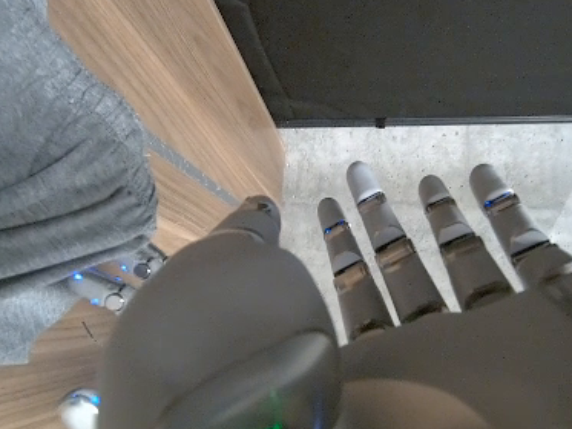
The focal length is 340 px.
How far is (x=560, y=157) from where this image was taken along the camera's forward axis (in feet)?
2.751

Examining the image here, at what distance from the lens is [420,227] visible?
0.908 meters

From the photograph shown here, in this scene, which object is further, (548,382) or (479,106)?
(479,106)

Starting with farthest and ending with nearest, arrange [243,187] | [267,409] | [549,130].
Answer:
[549,130] > [243,187] > [267,409]

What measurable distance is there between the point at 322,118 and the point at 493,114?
1.322ft

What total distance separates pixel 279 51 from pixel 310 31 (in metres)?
0.079

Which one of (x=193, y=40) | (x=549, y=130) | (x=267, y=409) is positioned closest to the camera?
(x=267, y=409)

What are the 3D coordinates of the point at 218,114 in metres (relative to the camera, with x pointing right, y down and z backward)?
(-0.105, -0.150, -0.587)

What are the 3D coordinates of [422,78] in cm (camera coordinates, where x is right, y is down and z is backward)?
(27.5, -24.9, -66.3)

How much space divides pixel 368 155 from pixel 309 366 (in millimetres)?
993

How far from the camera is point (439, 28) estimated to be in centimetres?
54.0

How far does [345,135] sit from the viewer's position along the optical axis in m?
1.017

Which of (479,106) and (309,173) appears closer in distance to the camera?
(479,106)

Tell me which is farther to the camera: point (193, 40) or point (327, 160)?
point (327, 160)

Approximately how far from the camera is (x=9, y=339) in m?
0.261

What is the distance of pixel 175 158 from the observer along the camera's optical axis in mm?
470

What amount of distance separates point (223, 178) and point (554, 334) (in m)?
0.575

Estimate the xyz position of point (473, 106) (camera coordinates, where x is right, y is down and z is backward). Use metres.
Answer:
(0.415, -0.220, -0.715)

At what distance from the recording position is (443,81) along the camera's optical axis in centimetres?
66.0

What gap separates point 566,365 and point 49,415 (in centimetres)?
36.2

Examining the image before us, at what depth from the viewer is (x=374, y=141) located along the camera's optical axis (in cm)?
99.5

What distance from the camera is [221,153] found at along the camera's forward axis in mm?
597

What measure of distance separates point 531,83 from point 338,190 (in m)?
0.524
